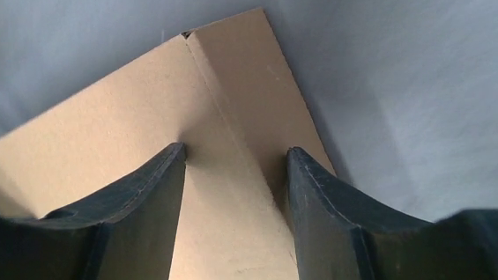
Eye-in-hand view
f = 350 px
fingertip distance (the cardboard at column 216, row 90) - 0.033 meters
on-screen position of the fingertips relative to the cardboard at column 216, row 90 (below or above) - below
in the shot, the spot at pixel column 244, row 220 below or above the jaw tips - below
